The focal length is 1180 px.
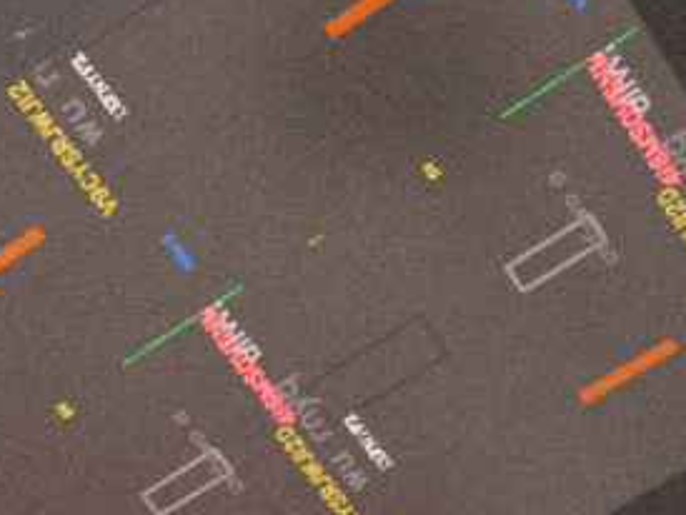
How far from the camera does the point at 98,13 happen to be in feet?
0.684

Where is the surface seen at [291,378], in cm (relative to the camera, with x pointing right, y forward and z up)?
(-0.9, 19.7, -2.0)

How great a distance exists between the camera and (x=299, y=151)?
185 mm

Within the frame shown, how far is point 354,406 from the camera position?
0.199 m

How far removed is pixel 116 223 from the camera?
189 millimetres

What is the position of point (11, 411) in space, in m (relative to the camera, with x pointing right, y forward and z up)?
(-0.056, 0.200, -0.026)

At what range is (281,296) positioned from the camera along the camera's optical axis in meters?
0.193

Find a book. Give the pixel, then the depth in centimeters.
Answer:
(269, 296), 19.3 centimeters

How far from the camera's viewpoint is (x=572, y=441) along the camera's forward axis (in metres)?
0.201

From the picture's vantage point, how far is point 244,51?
179 mm

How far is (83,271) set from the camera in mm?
191
